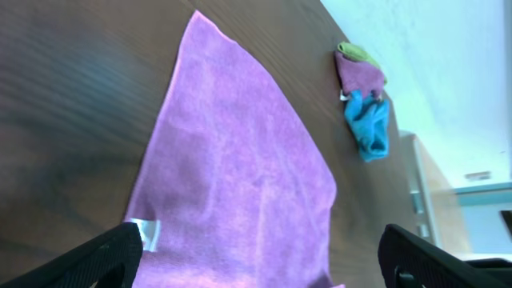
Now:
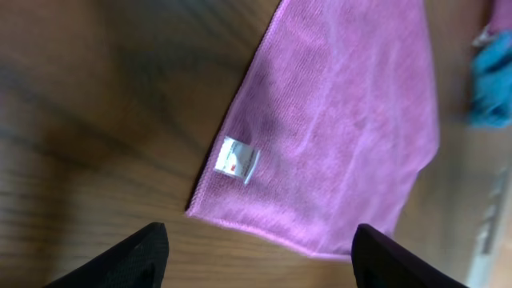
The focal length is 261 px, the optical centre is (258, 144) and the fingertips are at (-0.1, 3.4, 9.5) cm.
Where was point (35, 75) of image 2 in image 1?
out of view
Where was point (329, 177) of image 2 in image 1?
[243, 233]
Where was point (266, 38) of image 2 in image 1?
[154, 135]
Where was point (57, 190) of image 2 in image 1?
out of view
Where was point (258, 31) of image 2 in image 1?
[145, 132]
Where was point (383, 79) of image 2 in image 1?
[267, 144]
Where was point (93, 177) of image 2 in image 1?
out of view
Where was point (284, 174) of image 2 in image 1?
[194, 239]
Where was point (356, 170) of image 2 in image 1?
[268, 222]
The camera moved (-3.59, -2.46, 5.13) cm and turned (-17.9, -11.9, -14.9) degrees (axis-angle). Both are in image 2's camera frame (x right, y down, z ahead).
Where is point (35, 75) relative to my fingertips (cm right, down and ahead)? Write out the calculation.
Match in image 1: out of view, so can't triangulate
Depth ≈ 10.4 cm
Right of the camera = (x − centre x) × depth ÷ focal length = (35 − 258) × 10.4 ÷ 261 = -8.9 cm
Down from the camera = (y − centre y) × depth ÷ focal length = (75 − 144) × 10.4 ÷ 261 = -2.7 cm
From the fingertips = (right, down, depth) − fingertips = (-8.9, -2.7, 10.4) − (-0.1, 3.4, 9.5) = (-8.8, -6.1, 0.9) cm
Between the fingers? no
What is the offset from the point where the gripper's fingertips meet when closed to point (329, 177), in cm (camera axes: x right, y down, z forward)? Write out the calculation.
Match in image 1: (243, 233)
Lens distortion: small
With the camera's turn undone = (243, 233) rotated by (17.9, 11.9, 14.9) degrees = (286, 149)
Shift in x = 286 − 329 = -43 px
Pixels from centre = 286 − 258 = 28 px
Depth = (focal length × move right − pixels from centre × move ahead) ÷ shift = (261 × (-3.59) − 28 × 5.13) ÷ (-43) = (-936.99 − 143.64) ÷ (-43) = -1080.63 ÷ (-43) = 25.1 cm
Right of the camera = (x − centre x) × depth ÷ focal length = (329 − 258) × 25.1 ÷ 261 = 6.8 cm
Down from the camera = (y − centre y) × depth ÷ focal length = (177 − 144) × 25.1 ÷ 261 = 3.2 cm
From the fingertips = (right, down, depth) − fingertips = (6.8, 3.2, 25.1) − (-0.1, 3.4, 9.5) = (6.9, -0.2, 15.6) cm
Between the fingers? no
